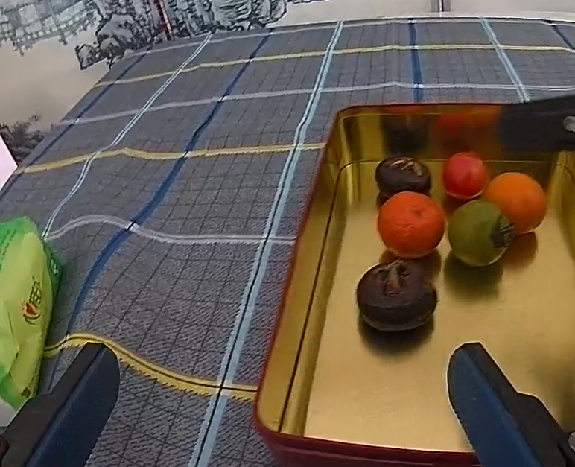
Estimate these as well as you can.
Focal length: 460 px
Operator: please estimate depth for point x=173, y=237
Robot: 320 mm
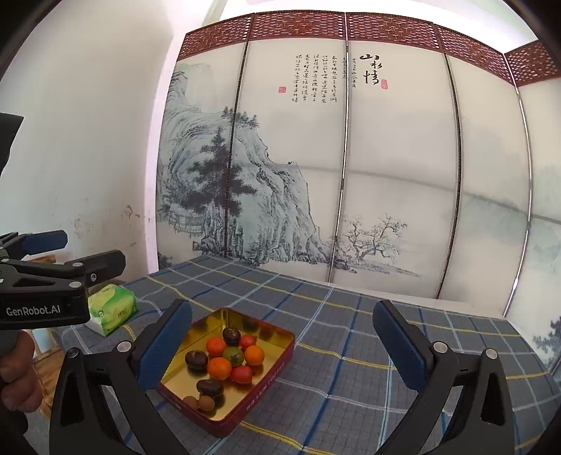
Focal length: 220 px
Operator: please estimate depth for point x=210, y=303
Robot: 533 mm
